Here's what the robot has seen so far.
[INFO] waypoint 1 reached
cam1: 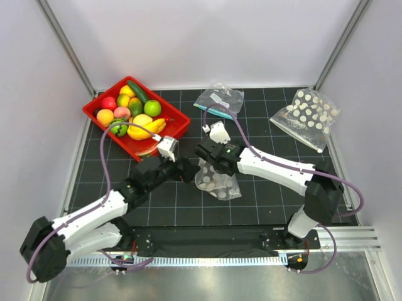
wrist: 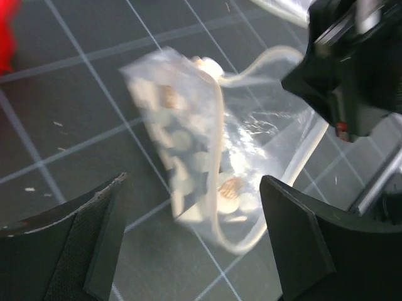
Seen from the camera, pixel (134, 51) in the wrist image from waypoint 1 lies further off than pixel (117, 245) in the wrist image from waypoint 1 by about 23 cm.
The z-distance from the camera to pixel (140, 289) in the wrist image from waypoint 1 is 25 cm.
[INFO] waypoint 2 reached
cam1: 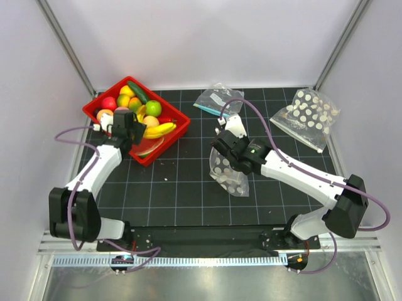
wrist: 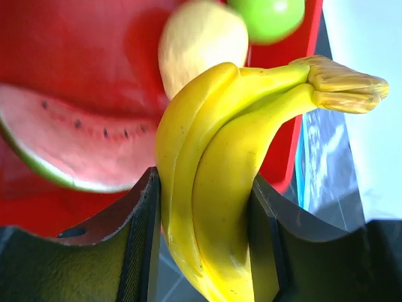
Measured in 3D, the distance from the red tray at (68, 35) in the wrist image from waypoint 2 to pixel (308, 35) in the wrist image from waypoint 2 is 22 cm.
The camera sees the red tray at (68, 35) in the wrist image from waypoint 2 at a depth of 22 cm.
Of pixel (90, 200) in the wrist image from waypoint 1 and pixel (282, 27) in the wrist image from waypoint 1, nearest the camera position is pixel (90, 200) in the wrist image from waypoint 1.
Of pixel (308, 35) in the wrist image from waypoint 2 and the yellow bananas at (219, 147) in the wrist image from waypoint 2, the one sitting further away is pixel (308, 35) in the wrist image from waypoint 2.
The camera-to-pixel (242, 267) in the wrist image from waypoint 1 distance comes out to 30 cm.
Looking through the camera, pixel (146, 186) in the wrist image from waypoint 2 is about 12 cm away.
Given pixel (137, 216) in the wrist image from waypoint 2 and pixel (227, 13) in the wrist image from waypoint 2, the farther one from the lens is pixel (227, 13) in the wrist image from waypoint 2.
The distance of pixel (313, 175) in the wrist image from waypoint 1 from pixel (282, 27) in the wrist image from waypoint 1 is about 32 cm.
